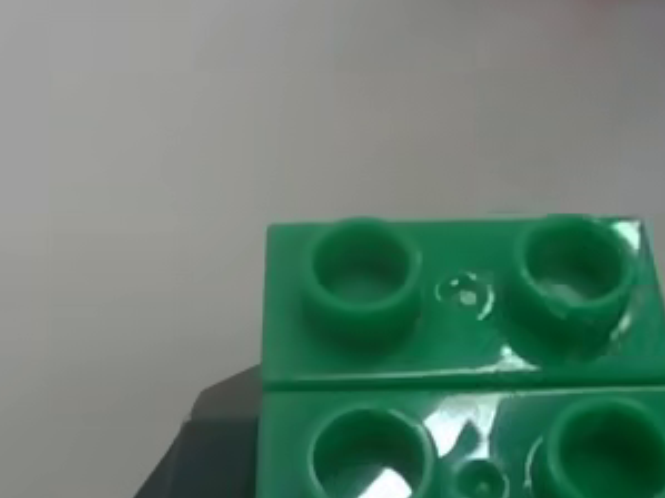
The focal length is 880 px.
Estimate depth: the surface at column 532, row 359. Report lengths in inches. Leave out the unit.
2.9
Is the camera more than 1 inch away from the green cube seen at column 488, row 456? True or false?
true
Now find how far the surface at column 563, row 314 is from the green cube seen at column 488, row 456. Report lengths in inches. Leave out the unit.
0.5
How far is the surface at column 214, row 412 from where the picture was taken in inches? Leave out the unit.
3.1
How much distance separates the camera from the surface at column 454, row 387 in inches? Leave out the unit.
2.9
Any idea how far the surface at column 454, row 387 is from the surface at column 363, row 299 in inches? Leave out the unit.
0.5
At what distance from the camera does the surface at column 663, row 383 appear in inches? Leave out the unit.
2.9
